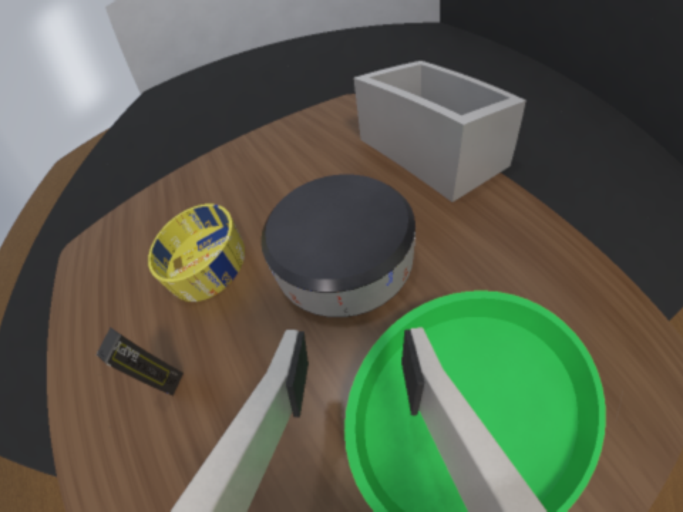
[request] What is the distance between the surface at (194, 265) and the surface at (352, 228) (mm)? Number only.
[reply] 119
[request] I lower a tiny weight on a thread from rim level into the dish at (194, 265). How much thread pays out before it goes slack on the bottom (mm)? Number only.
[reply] 21
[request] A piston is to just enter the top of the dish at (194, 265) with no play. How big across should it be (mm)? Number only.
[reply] 62
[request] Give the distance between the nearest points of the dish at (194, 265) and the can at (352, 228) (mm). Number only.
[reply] 25
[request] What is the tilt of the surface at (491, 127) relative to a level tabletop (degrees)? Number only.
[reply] 90
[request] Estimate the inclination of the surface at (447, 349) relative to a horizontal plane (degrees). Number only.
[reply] 0
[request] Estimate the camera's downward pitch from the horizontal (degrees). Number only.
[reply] 52
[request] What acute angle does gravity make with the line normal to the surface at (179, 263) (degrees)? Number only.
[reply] 0
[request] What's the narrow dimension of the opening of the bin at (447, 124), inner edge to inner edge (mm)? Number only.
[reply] 61
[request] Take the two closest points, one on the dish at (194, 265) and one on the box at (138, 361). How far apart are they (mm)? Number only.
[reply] 45
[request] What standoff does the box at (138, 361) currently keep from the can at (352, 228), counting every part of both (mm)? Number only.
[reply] 78
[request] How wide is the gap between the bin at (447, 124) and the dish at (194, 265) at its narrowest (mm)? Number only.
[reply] 137
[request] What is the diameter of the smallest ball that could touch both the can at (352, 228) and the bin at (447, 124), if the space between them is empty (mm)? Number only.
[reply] 46
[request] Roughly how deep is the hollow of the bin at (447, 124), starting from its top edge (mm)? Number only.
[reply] 54
